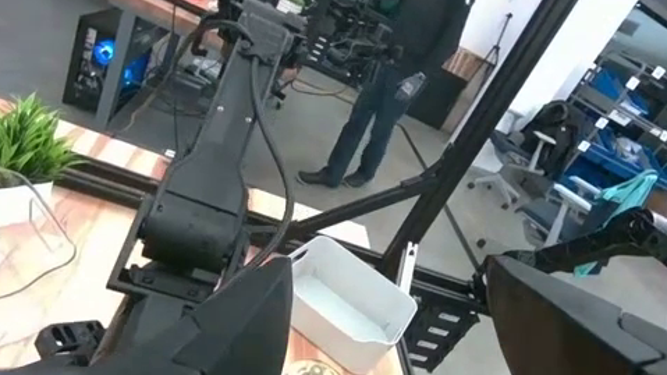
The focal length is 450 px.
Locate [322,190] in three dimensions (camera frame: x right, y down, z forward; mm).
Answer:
(-66, 18, 2854)

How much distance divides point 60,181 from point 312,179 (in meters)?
2.226

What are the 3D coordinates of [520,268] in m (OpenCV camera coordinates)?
(0.040, 0.017, 0.093)

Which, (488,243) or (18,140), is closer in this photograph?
(18,140)

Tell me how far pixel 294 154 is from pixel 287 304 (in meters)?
3.059

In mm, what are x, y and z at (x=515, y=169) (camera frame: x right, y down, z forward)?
(1677, -166, 4068)

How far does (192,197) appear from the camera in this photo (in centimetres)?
32.4

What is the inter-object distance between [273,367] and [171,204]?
9.89 inches

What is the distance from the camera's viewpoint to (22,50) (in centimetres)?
270.2

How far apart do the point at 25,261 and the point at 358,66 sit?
160.2 cm

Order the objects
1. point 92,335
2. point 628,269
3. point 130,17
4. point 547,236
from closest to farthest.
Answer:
point 92,335 → point 130,17 → point 547,236 → point 628,269

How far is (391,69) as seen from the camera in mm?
2120

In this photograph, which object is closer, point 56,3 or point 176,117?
point 176,117

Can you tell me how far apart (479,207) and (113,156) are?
11.515ft

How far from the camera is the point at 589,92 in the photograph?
13.655ft

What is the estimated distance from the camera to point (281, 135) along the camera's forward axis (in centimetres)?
328.8

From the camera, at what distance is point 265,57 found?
1.293ft

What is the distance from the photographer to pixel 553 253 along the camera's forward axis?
0.746m

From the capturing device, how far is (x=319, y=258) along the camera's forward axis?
0.742 m

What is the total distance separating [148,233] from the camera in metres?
0.308

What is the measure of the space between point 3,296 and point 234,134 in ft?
1.181

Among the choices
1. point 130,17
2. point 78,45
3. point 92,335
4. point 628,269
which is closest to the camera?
point 92,335

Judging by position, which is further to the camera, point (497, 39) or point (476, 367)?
point (497, 39)
